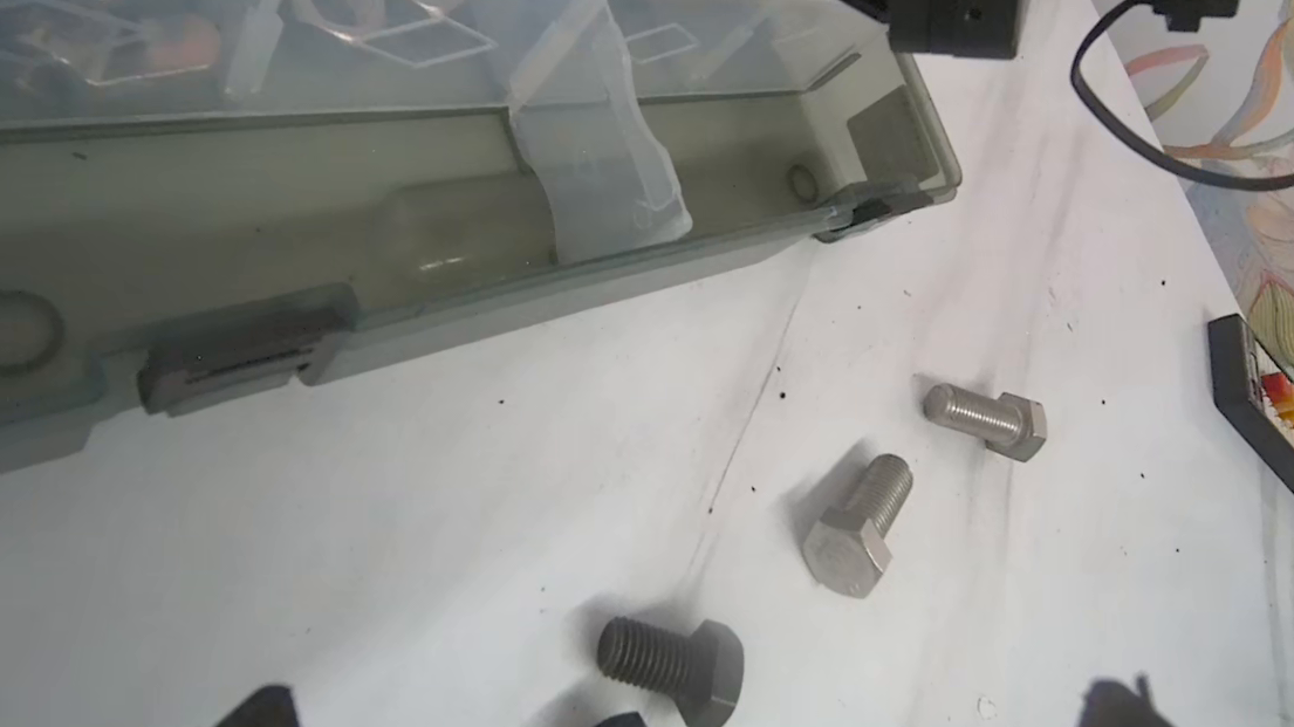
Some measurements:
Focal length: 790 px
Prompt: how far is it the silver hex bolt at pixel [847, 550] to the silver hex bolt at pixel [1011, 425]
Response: approx 11 centimeters

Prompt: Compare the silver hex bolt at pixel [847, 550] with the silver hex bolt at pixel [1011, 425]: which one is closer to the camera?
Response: Should be the silver hex bolt at pixel [847, 550].

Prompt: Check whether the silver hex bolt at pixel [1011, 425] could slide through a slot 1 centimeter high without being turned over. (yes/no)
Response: no

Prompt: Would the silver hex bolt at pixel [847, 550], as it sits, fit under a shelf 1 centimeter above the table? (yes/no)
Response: no

